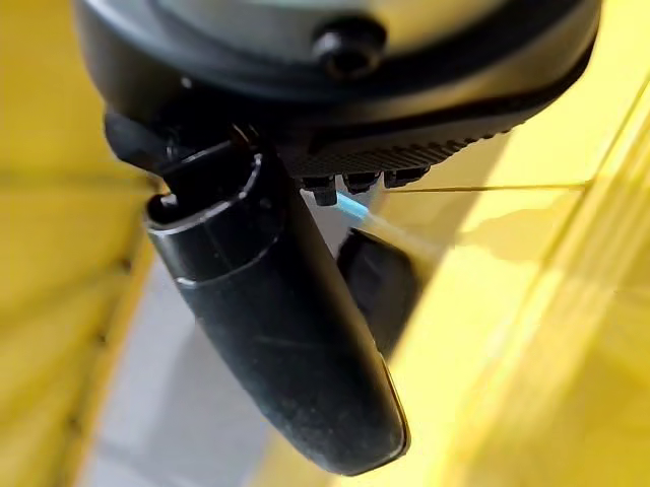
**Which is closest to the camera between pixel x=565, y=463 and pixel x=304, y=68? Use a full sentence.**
Weighing pixel x=565, y=463 against pixel x=304, y=68 for camera distance, the nearer is pixel x=304, y=68.

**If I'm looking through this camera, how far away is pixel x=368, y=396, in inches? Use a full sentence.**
The distance from the camera to pixel x=368, y=396 comes out to 3 inches.

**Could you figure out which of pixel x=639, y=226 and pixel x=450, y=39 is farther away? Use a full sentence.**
Between pixel x=450, y=39 and pixel x=639, y=226, the one that lies farther from the camera is pixel x=639, y=226.

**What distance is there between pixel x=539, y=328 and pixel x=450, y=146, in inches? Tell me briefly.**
The distance of pixel x=539, y=328 from pixel x=450, y=146 is about 7 inches.

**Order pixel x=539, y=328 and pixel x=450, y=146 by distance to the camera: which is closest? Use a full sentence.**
Weighing pixel x=539, y=328 against pixel x=450, y=146 for camera distance, the nearer is pixel x=450, y=146.

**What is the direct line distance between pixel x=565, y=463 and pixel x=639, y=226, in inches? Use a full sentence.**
The real-world distance between pixel x=565, y=463 and pixel x=639, y=226 is approximately 6 inches.

